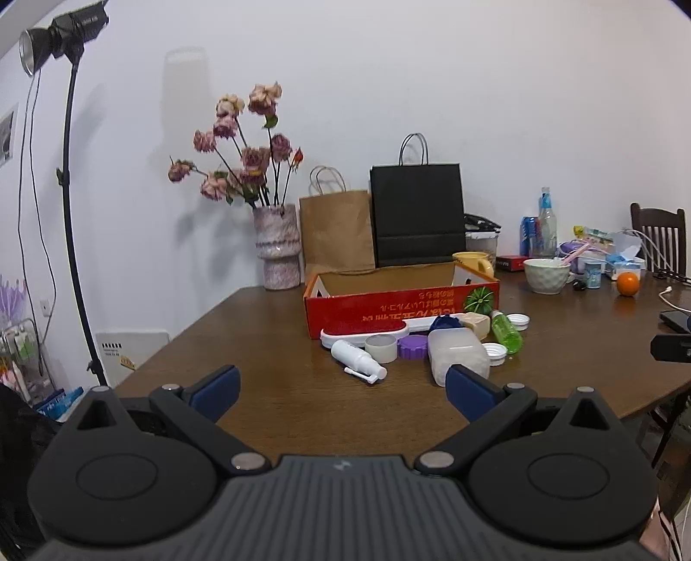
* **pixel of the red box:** (388, 309)
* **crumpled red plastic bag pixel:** Not in frame.
